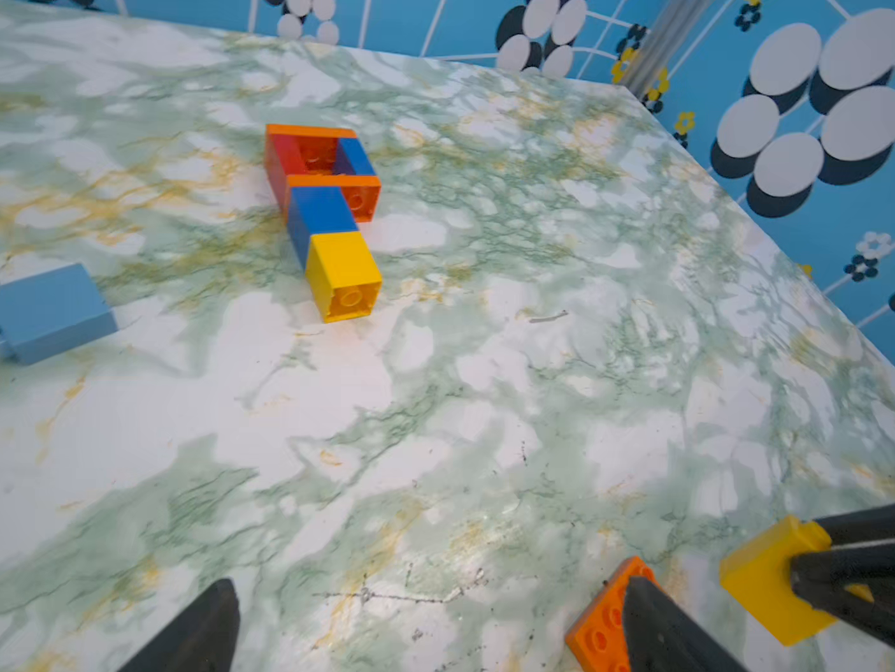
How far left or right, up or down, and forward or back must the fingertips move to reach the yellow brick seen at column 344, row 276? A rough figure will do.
left: 4 cm, up: 2 cm, forward: 18 cm
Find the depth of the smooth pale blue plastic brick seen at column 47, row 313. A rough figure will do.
around 20 cm
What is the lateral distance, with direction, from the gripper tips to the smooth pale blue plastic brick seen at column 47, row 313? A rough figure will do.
left: 17 cm
